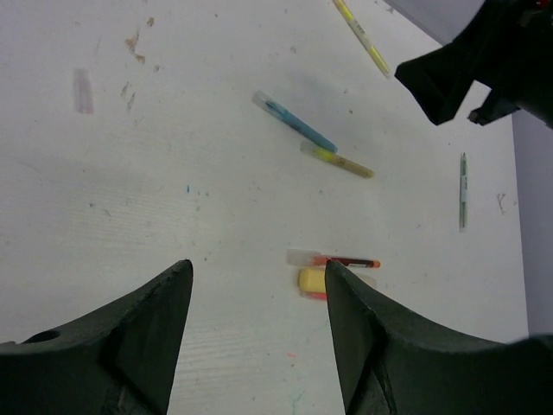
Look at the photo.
1. What's the camera depth reading for the surface at (187, 150)?
Roughly 30.2 cm.
2. How far does the surface at (250, 395) sit from the surface at (187, 150)?
Roughly 23.2 cm in a straight line.
3. Can you estimate how far the surface at (363, 346) is from the surface at (7, 226)?
The distance is about 24.6 cm.
4. Give the depth of the surface at (357, 152) relative to the camera.
Its depth is about 43.5 cm.
5. From this vantage point, how far off is the surface at (85, 189)?
Estimated at 25.2 cm.
6. Tell me by how much the surface at (540, 157) is farther from the camera than the surface at (7, 226).
Around 52.5 cm, I think.
